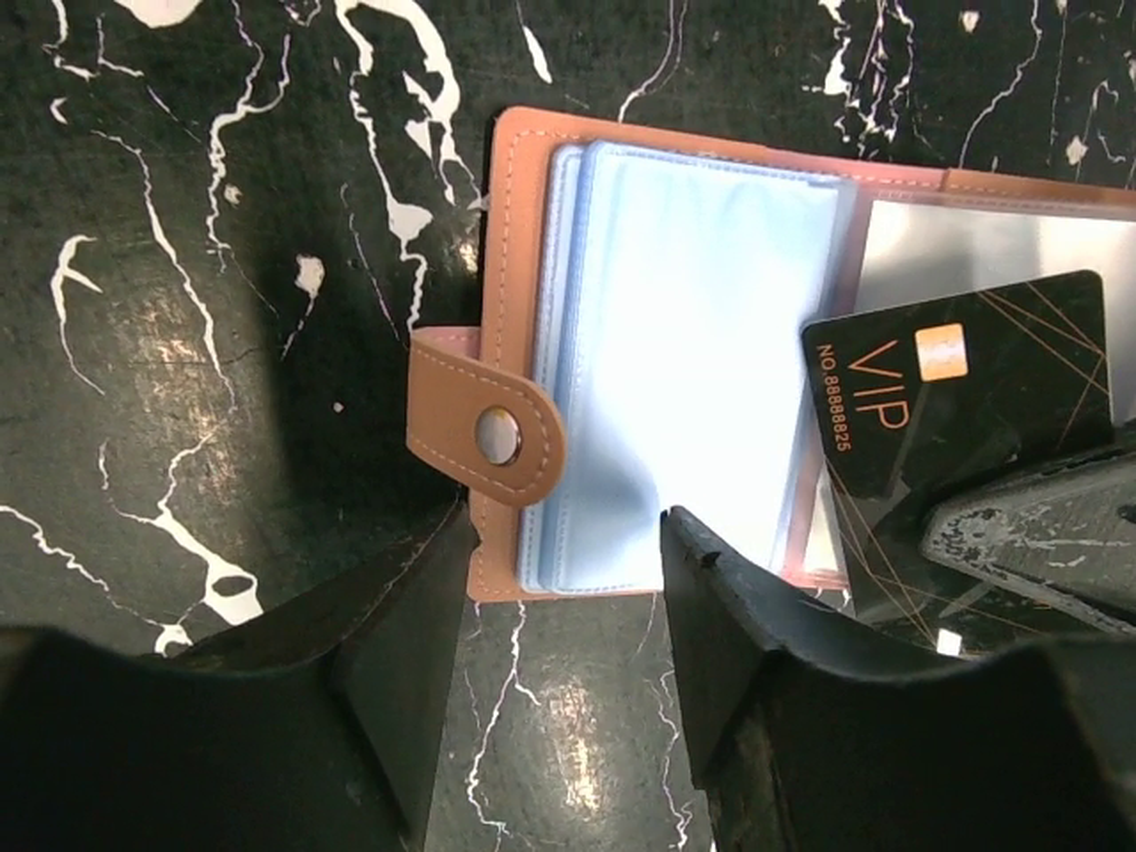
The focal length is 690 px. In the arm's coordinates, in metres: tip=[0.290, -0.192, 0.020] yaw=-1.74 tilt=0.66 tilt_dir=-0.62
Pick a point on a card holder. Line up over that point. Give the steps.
Card holder: at (519, 167)
Where the gripper would land: (561, 522)
Offset right in the picture ~ -0.007 m
Offset up in the picture ~ 0.072 m
Picture right, in the arm's axes = (cos(yaw), sin(yaw)) = (cos(-1.74), sin(-1.74)) = (-0.168, -0.986)
Picture up, in the arm's axes = (-sin(yaw), cos(yaw)) = (0.986, -0.168)
Move = offset right * picture right + offset up * picture up = -0.007 * (-0.168, -0.986) + 0.072 * (0.986, -0.168) = (0.072, -0.005) m
New position = tip + move = (0.290, -0.192) + (0.072, -0.005) = (0.362, -0.197) m
Distance to move = sqrt(0.072**2 + (-0.005)**2) = 0.072 m
Lined up to begin with (within 0.02 m)? 0.072 >= 0.02, so no
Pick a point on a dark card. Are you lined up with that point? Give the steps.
Dark card: at (941, 394)
Where the gripper would land: (561, 522)
Offset right in the picture ~ 0.076 m
Offset up in the picture ~ 0.028 m
Picture right, in the arm's axes = (cos(yaw), sin(yaw)) = (cos(-1.74), sin(-1.74)) = (-0.168, -0.986)
Picture up, in the arm's axes = (-sin(yaw), cos(yaw)) = (0.986, -0.168)
Move = offset right * picture right + offset up * picture up = 0.076 * (-0.168, -0.986) + 0.028 * (0.986, -0.168) = (0.015, -0.080) m
New position = tip + move = (0.290, -0.192) + (0.015, -0.080) = (0.305, -0.272) m
Distance to move = sqrt(0.015**2 + (-0.080)**2) = 0.081 m
Lined up (within 0.02 m)? 0.081 >= 0.02, so no
